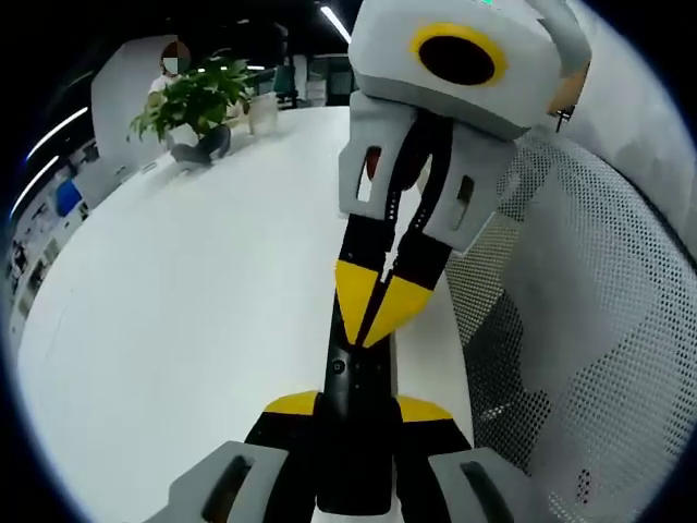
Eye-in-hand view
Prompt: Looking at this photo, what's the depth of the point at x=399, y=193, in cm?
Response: The point at x=399, y=193 sits 11.4 centimetres from the camera.

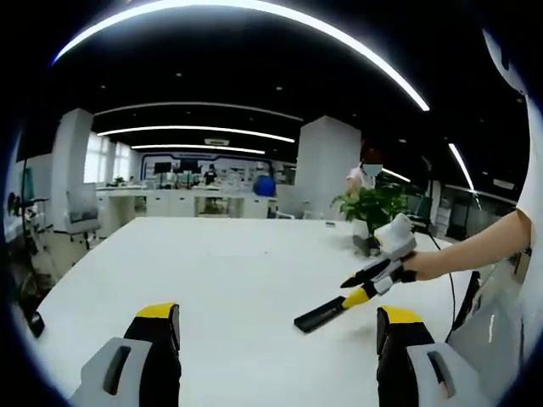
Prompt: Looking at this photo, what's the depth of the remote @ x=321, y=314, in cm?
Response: The remote @ x=321, y=314 sits 31.9 centimetres from the camera.

